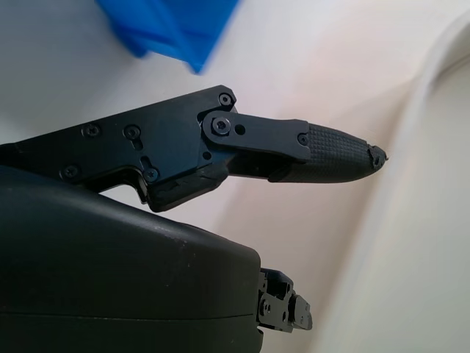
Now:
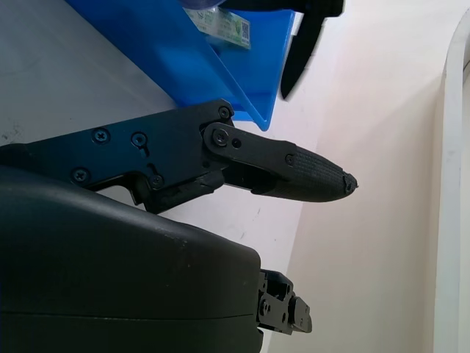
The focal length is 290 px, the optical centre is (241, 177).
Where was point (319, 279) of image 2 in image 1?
[242, 240]
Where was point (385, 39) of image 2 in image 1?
[365, 27]
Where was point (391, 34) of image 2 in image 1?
[372, 23]
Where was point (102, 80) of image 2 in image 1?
out of view
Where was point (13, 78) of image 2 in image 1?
out of view
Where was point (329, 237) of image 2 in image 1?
[261, 205]
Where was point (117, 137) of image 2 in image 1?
on the gripper
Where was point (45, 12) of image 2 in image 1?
out of view
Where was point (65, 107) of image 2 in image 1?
out of view
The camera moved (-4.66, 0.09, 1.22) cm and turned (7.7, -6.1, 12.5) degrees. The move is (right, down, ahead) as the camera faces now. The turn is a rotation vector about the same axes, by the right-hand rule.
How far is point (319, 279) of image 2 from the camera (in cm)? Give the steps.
Match in image 1: (242, 240)
Lens distortion: small
Corrected for the turn = (242, 240) rotated by (-7.7, 6.1, -12.5) degrees = (292, 277)
Shift in x = 292 - 319 = -27 px
Pixels from centre = 292 - 241 = 51 px
Depth = (focal length * move right - pixels from centre * move ahead) / shift = (290 * (-4.66) - 51 * 1.22) / (-27) = (-1351.4 - 62.22) / (-27) = -1413.62 / (-27) = 52.4 cm
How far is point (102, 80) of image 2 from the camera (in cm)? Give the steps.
Match in image 1: out of view, so can't triangulate
Depth ≈ 18.9 cm
